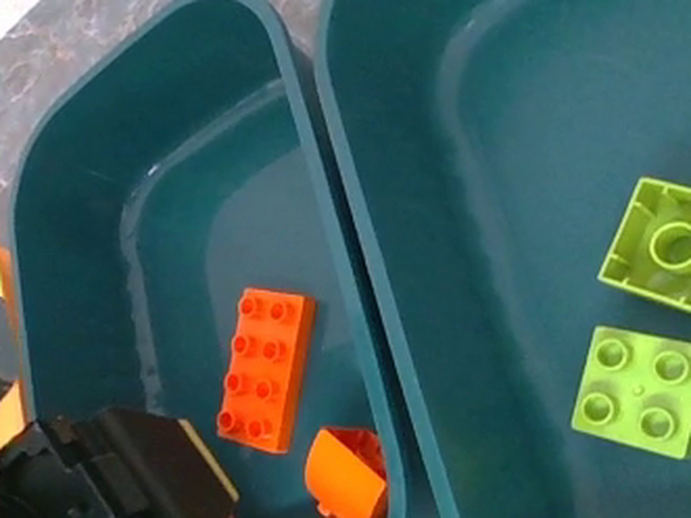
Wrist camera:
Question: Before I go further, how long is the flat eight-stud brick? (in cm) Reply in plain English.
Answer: I'd put the flat eight-stud brick at 6.4 cm.

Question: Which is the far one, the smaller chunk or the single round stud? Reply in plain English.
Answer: The smaller chunk is further.

